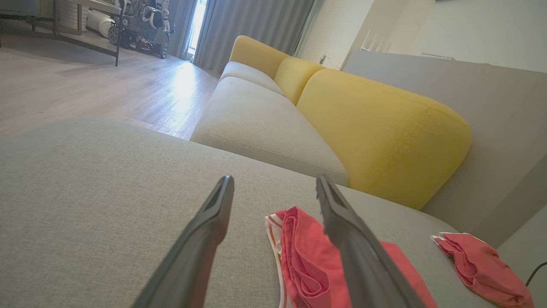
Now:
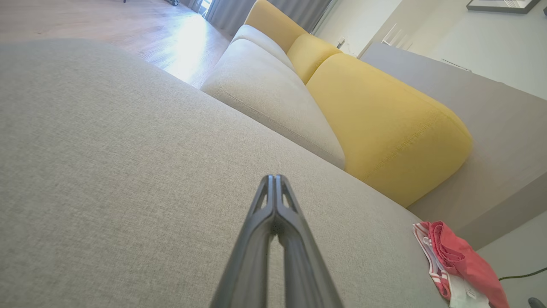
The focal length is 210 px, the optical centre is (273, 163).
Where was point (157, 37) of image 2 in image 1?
[150, 92]
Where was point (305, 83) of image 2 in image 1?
[295, 104]
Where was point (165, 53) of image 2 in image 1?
[159, 104]
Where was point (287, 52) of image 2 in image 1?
[274, 78]
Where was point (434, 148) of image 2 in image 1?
[433, 144]
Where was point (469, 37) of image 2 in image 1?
[444, 26]
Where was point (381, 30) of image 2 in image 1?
[357, 39]
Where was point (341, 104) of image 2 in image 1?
[333, 118]
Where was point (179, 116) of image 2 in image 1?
[163, 176]
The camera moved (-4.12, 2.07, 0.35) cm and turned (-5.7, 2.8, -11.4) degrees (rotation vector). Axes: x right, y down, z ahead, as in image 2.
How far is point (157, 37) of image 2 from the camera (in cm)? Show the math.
Match in image 1: (150, 92)
Lens distortion: small
Corrected for the turn = (150, 92) rotated by (5.7, -2.8, 11.4) degrees = (150, 39)
Parallax in x = 150 - 157 = -7 px, too small to triangulate
Estimated depth ≈ 147.1 cm
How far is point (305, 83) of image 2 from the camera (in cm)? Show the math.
Match in image 1: (295, 104)
Lens distortion: small
Corrected for the turn = (295, 104) rotated by (5.7, -2.8, 11.4) degrees = (299, 86)
Parallax in x = 299 - 305 = -6 px, too small to triangulate
Estimated depth ≈ 170.0 cm
